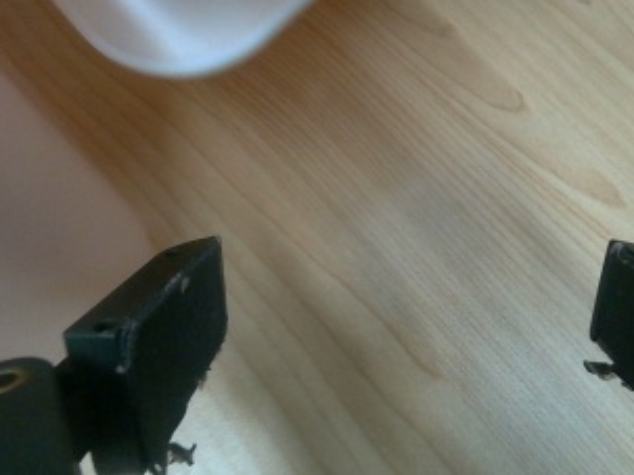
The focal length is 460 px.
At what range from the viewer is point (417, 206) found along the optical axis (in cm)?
15.6

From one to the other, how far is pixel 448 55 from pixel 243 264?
0.112 m

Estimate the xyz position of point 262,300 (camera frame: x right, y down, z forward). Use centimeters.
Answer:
(-1.7, 2.0, 14.6)

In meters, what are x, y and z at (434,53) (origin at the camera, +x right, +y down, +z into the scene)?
(0.046, -0.072, 0.174)

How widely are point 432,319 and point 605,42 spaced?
0.141m

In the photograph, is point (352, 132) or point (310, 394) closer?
point (310, 394)

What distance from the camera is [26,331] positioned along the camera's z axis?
0.142 meters

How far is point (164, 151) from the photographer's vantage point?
0.159m

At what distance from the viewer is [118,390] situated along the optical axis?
0.066m

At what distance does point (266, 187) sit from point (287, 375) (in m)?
0.062

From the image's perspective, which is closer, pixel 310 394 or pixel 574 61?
pixel 310 394

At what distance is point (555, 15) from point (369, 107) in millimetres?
94

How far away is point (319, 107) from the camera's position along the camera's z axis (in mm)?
166

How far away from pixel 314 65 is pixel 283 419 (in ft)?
0.404

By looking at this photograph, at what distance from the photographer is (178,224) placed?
0.498 ft

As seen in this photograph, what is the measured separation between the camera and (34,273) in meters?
0.147

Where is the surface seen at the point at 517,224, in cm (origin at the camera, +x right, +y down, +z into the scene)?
(7.1, -0.4, 15.5)

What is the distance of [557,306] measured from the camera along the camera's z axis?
5.78 inches

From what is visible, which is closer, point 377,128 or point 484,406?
point 484,406

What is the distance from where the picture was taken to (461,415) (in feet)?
0.448

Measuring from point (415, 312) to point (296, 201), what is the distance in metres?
0.054
